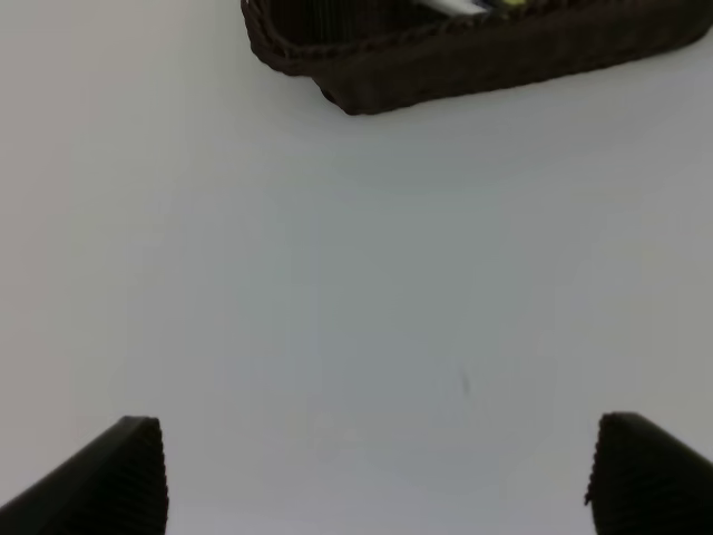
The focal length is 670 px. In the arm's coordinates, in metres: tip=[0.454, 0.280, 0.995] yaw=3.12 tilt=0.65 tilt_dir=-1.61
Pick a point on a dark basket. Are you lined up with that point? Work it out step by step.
Dark basket: pixel (479, 61)
Where the gripper would land if it went straight down: (360, 440)
Gap right in the picture ≈ 0.071 m
Gap up in the picture ≈ 0.219 m
Picture right, in the arm's axes = (cos(yaw), sin(yaw)) = (cos(3.12), sin(3.12)) = (-1.000, 0.022)
Picture up, in the arm's axes = (-sin(yaw), cos(yaw)) = (-0.022, -1.000)
Move = gap right × picture right + gap up × picture up = 0.071 × (-1.000, 0.022) + 0.219 × (-0.022, -1.000) = (-0.076, -0.217) m
Target = tip + move = (0.454, 0.280) + (-0.076, -0.217) = (0.378, 0.063) m
Length of the move = √((-0.076)² + (-0.217)²) = 0.230 m
Lined up (within 0.02 m)? 0.230 ≥ 0.02, so no
